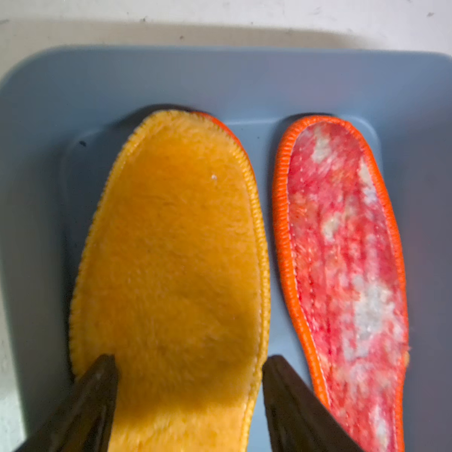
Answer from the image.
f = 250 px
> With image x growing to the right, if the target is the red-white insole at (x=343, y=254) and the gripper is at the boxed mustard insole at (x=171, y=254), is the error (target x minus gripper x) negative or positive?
positive
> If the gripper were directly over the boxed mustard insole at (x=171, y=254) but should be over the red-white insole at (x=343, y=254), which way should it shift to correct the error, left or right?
right
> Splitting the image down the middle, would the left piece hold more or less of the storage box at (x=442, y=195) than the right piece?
less
